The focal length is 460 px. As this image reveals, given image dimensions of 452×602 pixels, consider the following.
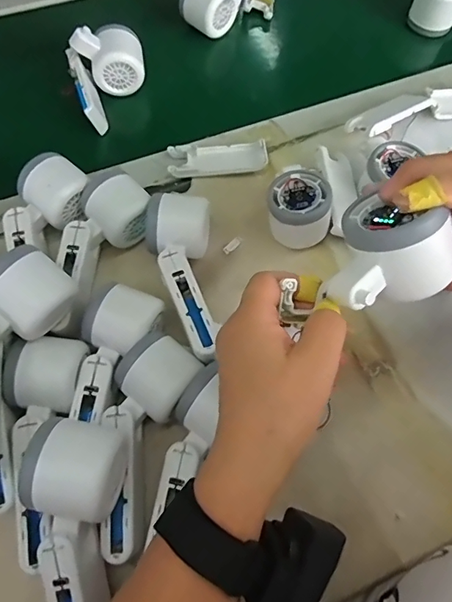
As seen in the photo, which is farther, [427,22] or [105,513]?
[427,22]

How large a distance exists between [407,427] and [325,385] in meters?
0.191

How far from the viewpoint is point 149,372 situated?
35.7 cm

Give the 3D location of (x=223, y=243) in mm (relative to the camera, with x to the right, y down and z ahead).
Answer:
(-3, -58, 457)

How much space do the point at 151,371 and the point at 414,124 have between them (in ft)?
1.345

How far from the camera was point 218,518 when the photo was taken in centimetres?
23.2

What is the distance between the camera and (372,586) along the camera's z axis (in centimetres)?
34.8

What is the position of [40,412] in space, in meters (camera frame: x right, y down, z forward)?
(-0.143, 0.086, 0.348)

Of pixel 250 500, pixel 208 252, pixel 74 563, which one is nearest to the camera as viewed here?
pixel 250 500

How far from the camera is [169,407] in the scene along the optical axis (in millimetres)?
355

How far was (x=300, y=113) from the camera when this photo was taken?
0.524 m

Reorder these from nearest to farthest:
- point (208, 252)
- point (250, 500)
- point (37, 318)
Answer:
point (250, 500) < point (37, 318) < point (208, 252)

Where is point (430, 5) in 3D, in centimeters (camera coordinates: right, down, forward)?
(25.5, -36.9, 57.1)

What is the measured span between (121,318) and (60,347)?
0.053 metres

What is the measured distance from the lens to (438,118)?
1.697 ft

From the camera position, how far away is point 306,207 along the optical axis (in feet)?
1.371

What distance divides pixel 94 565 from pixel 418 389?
291 mm

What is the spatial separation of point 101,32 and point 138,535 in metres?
0.502

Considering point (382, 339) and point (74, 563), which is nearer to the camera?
point (74, 563)

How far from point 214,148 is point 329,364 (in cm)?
32.2

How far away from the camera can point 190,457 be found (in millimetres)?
334

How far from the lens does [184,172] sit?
47.7cm

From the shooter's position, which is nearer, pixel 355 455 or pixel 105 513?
pixel 105 513
